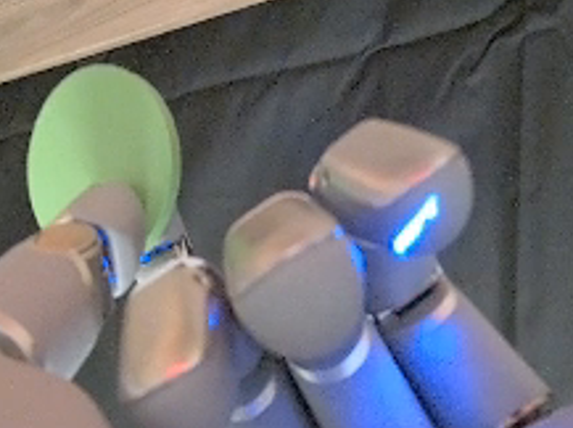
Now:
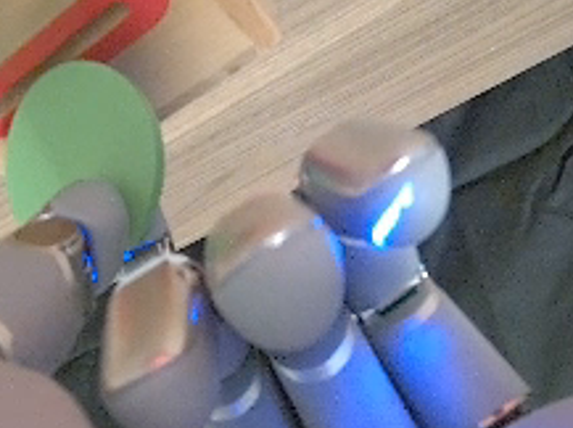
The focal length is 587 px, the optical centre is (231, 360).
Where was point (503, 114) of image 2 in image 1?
out of view
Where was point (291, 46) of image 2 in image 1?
out of view
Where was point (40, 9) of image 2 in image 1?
out of view
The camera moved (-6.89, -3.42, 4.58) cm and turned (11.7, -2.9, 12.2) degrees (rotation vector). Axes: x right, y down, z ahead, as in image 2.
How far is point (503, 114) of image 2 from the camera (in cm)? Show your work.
In image 1: out of view, so can't triangulate
Estimated depth ≈ 46.3 cm
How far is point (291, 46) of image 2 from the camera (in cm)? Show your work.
In image 1: out of view, so can't triangulate
Estimated depth ≈ 32.1 cm
